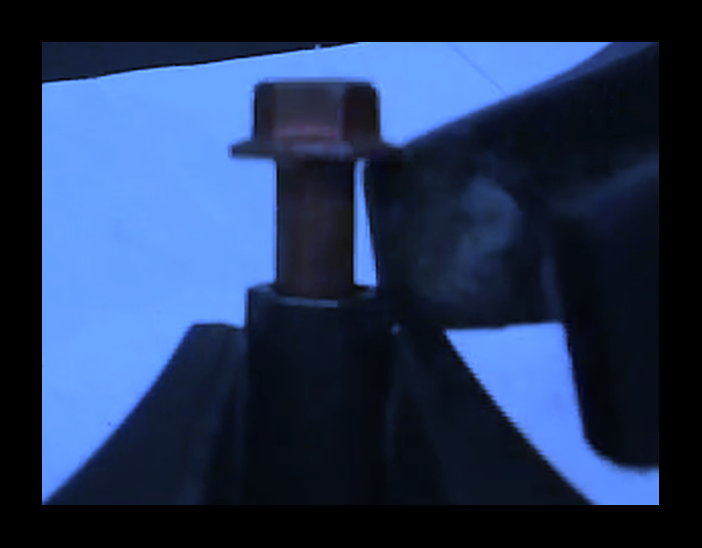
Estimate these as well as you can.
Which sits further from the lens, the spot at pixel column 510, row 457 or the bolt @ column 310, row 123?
The bolt @ column 310, row 123.

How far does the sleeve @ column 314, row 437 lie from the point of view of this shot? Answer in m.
0.111 meters.

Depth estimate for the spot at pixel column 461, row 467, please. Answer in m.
0.088 meters.

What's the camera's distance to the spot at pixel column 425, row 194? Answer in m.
0.121 meters.

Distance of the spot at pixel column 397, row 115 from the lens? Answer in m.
0.789 meters.

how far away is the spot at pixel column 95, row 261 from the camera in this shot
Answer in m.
0.533 meters.

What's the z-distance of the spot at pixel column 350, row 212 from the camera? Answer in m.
0.116 meters.

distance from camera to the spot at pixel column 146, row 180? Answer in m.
0.596 meters.

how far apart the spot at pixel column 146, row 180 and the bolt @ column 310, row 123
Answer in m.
0.501 meters.

